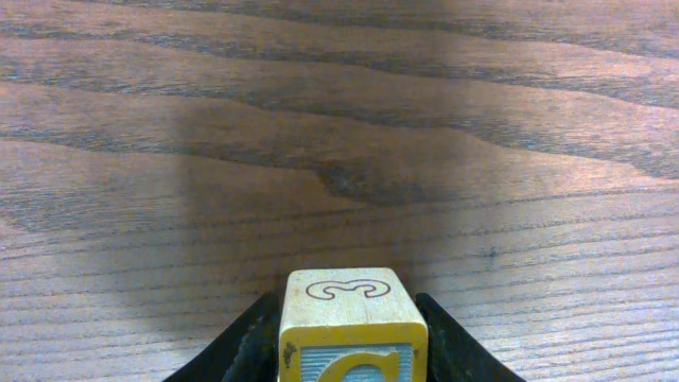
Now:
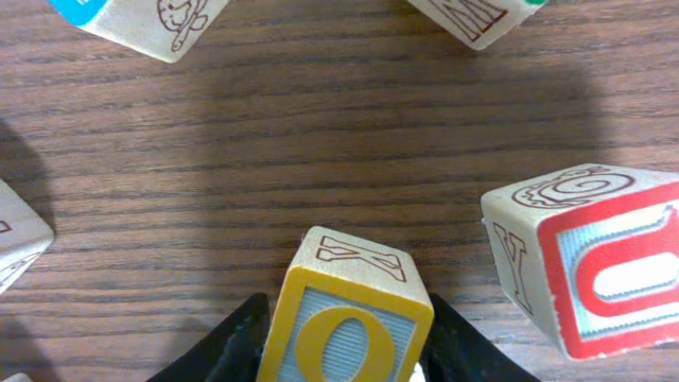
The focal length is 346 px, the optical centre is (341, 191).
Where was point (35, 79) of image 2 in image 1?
out of view
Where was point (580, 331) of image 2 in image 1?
out of view
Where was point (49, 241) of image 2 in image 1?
out of view
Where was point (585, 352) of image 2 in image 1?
out of view
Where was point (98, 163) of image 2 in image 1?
out of view
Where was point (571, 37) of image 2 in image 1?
out of view
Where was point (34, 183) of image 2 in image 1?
out of view
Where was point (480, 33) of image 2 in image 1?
out of view
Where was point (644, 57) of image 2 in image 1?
out of view
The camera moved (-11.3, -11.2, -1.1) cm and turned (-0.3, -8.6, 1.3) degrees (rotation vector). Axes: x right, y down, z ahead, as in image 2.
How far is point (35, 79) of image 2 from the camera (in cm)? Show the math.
Same point in image 1: out of view, so can't triangulate
Depth ≈ 9.3 cm
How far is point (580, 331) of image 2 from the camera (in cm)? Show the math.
Same point in image 1: out of view, so can't triangulate
Depth ≈ 6.4 cm
